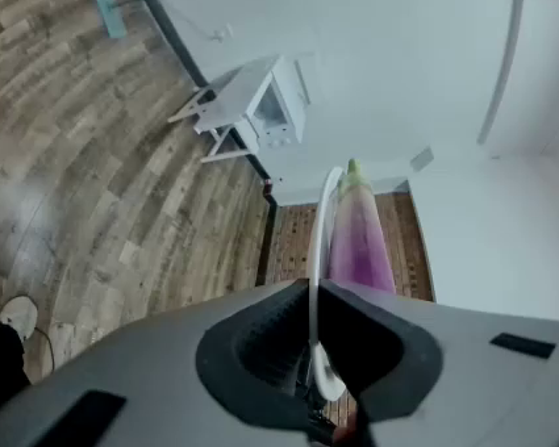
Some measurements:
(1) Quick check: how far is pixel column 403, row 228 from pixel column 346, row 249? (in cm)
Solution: 166
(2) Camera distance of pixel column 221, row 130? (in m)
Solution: 1.36
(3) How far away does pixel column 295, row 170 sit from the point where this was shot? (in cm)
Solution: 178
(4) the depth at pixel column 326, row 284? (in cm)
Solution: 10
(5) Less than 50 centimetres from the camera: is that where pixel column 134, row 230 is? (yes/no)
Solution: no
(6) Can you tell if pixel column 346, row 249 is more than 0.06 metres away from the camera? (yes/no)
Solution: yes
